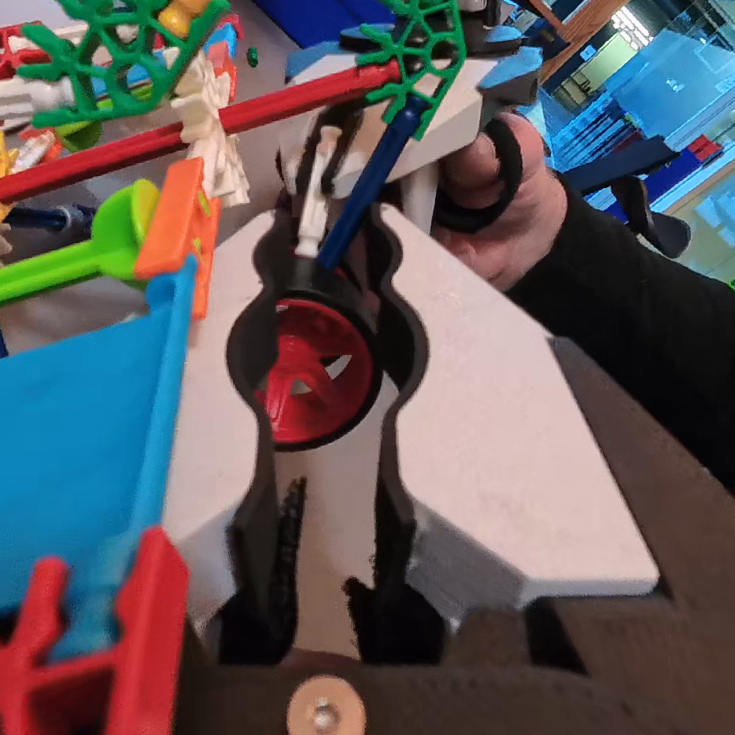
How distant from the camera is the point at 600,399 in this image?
87mm

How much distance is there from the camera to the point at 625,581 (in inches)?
2.68

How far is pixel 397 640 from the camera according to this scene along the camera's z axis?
0.19 meters

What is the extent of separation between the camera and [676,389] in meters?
0.36

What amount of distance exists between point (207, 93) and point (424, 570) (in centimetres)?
9.0

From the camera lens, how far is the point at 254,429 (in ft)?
0.26

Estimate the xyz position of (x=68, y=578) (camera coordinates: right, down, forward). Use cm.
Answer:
(-2.6, 1.7, 5.6)

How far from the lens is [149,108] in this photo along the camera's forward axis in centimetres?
10.5

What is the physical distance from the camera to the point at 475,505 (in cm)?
7.4

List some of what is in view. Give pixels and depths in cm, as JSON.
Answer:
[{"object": "red hub", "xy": [315, 374], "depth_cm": 15.3}, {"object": "black sleeve", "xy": [662, 327], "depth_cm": 34.6}, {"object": "colourful rod-and-connector toy model", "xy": [149, 79], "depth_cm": 10.9}, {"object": "red rod", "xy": [230, 121], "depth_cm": 11.8}]

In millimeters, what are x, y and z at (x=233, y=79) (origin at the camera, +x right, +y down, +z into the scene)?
(-30, -65, 132)

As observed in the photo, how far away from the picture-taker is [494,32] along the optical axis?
9.40 inches
